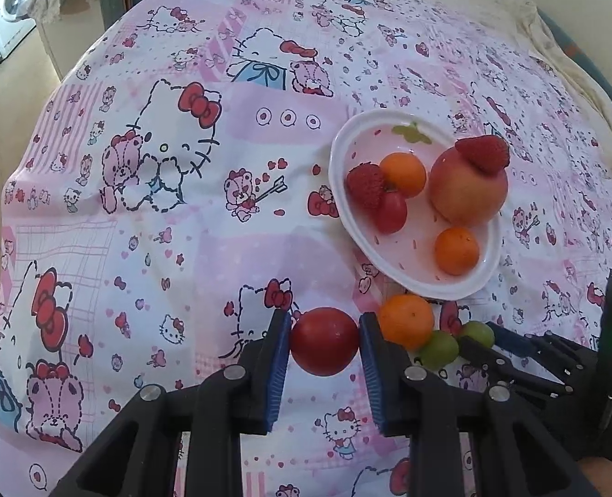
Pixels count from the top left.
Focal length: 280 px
Does the pink Hello Kitty cloth located at [161, 228] lie beyond 90 mm of the camera?
Answer: Yes.
Find the distance between the point at [323, 437] and the camera. (in mm) Just the number.
Answer: 155
Compute the depth of the plate located at [341, 194] in camera coordinates. (in mm) Just the number.
Answer: 215
What's the range from the camera to the red tomato located at [324, 340]? (in mm) Just the number.
Answer: 112
